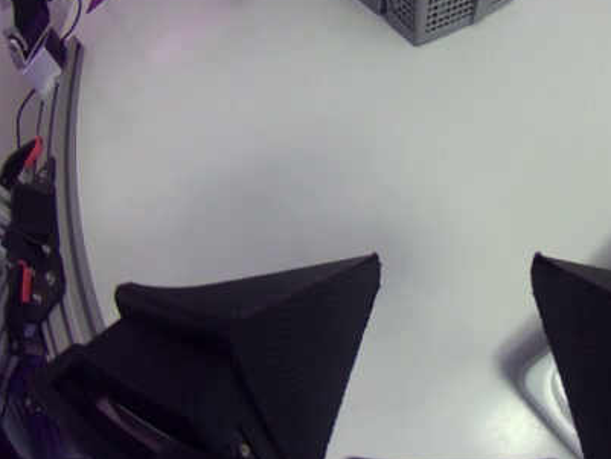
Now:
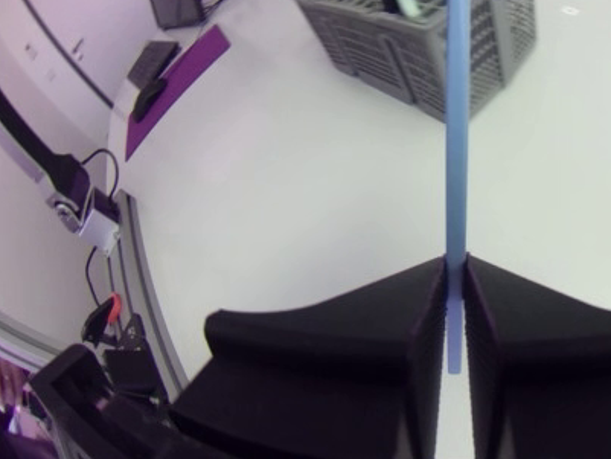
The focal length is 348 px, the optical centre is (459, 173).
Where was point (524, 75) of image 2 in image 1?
[494, 20]
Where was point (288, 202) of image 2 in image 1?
[232, 73]
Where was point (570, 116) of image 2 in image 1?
[525, 68]
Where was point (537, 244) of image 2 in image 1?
[460, 168]
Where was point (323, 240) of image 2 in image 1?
[255, 115]
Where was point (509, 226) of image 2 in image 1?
[438, 144]
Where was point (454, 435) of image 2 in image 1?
hidden
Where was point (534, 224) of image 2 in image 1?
[462, 149]
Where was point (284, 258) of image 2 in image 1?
[211, 125]
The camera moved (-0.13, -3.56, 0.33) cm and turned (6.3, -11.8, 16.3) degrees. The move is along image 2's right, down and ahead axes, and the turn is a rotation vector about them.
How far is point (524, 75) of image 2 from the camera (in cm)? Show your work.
Same point in image 1: (494, 20)
Lens distortion: too large to triangulate
Estimated depth ≈ 33.6 cm
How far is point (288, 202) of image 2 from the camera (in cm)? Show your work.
Same point in image 1: (232, 73)
Lens distortion: too large to triangulate
Estimated depth ≈ 31.6 cm
